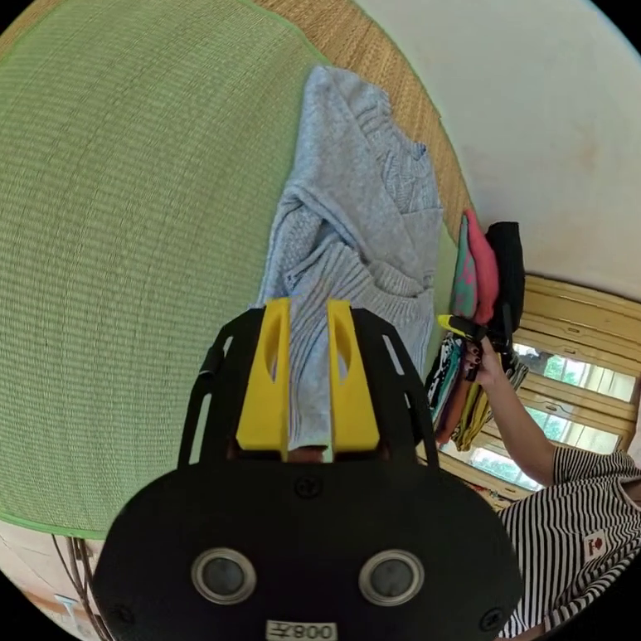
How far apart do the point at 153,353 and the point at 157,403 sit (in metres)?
0.05

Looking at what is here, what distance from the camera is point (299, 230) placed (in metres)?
0.23

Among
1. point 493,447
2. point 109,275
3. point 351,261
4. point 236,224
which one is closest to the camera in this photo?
point 109,275

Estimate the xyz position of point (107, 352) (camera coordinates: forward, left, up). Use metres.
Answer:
(0.145, 0.179, -0.028)

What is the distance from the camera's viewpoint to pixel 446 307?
0.76 m

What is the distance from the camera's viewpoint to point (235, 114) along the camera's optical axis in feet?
0.52

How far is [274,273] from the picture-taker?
0.23 metres

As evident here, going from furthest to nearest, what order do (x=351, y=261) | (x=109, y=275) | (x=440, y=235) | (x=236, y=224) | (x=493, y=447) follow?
(x=493, y=447) > (x=440, y=235) > (x=351, y=261) > (x=236, y=224) > (x=109, y=275)

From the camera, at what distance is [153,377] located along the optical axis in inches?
7.02

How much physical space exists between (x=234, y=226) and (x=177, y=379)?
0.16 m

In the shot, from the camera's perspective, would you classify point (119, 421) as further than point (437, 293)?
No

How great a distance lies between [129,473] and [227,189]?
0.31 metres

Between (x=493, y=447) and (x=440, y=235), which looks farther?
(x=493, y=447)

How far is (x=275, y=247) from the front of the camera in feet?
0.74

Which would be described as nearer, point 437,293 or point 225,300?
point 225,300

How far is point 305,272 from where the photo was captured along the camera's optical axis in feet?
0.81

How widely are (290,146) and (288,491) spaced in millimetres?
290

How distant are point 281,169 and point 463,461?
1.94m

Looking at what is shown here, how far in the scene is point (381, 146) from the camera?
299 mm

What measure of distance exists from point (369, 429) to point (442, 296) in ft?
2.42

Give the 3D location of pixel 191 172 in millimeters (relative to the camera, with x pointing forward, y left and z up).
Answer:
(156, 110, 126)

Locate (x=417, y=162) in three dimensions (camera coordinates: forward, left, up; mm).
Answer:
(392, -205, 322)

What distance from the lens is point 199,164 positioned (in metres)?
0.16
